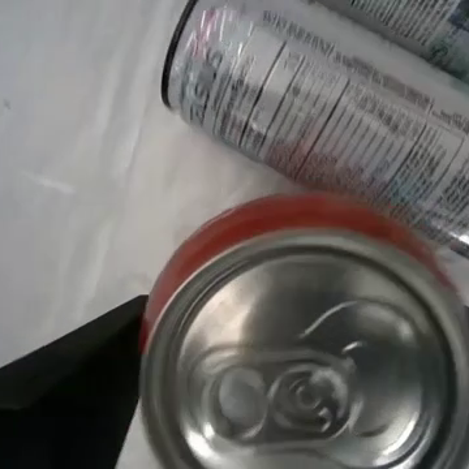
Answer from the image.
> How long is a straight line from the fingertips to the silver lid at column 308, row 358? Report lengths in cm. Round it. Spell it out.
Four centimetres.
